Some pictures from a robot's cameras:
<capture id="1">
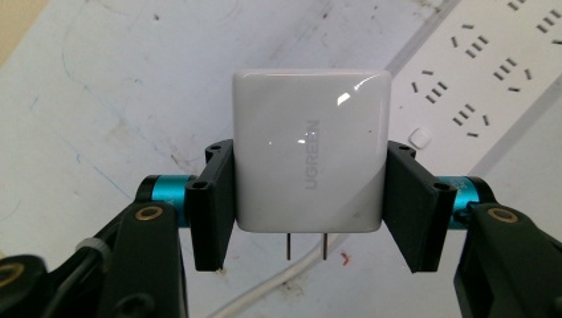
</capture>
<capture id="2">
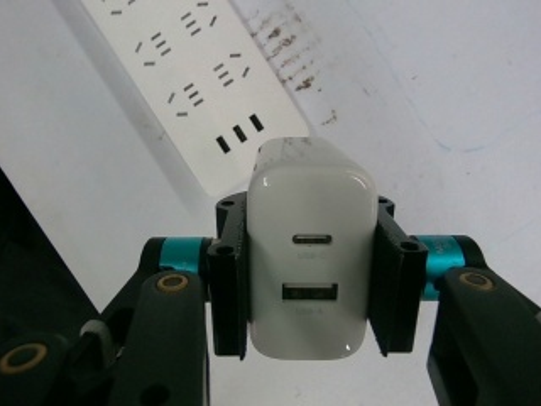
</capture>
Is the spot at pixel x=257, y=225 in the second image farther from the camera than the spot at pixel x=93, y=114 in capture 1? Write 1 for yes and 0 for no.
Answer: 0
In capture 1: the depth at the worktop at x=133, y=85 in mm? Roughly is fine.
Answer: 259
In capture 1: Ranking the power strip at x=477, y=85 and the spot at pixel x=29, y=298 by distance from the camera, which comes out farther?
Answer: power strip at x=477, y=85
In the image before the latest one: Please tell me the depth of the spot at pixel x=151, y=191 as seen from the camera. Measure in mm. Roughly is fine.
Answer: 84
